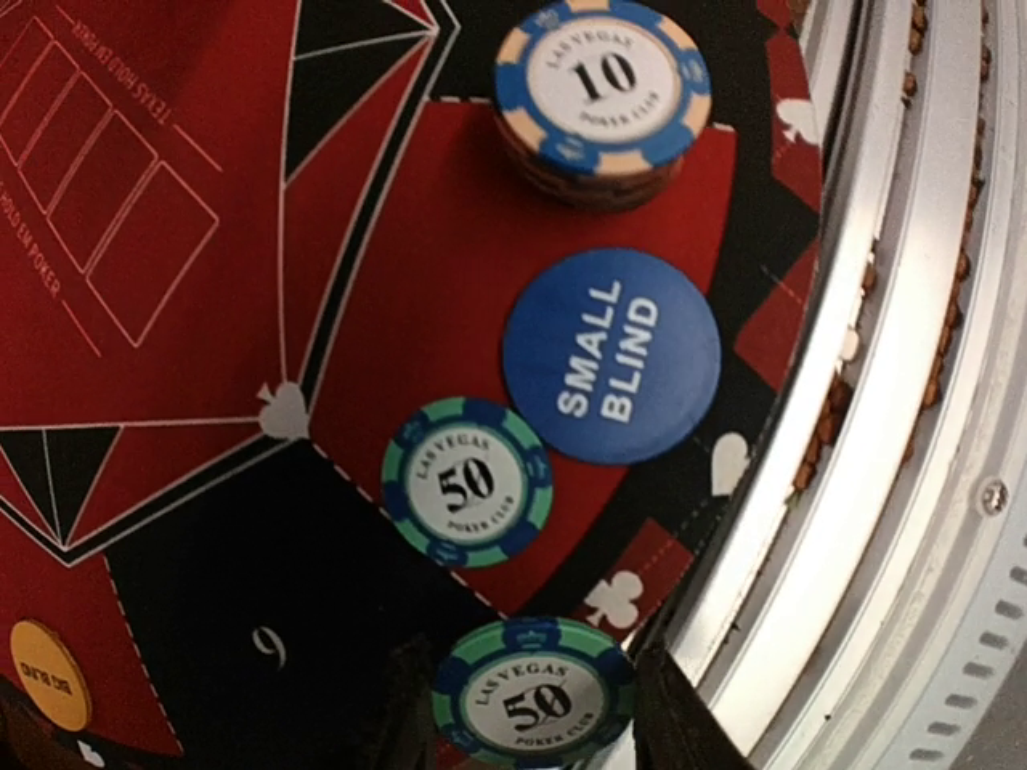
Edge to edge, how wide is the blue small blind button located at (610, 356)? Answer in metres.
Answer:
0.049 metres.
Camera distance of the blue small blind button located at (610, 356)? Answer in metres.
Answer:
0.117 metres.
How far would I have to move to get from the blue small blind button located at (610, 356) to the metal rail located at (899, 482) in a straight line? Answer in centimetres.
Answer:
9.1 centimetres.
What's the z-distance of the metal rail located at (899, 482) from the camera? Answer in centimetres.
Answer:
12.4 centimetres.
